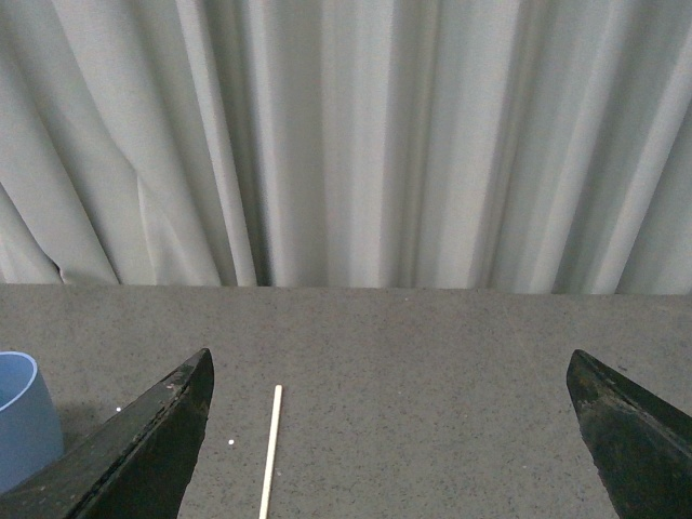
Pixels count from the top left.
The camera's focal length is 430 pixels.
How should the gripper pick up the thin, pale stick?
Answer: Close the fingers gently across its middle.
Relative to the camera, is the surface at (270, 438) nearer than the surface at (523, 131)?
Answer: Yes
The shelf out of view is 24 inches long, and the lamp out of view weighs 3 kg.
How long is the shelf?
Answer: The shelf is 24 inches long.
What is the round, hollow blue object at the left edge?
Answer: A blue cup
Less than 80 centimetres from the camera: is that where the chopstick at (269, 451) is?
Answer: Yes
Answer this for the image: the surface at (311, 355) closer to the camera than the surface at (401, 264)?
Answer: Yes
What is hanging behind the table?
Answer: A pale grey curtain hangs behind the table.
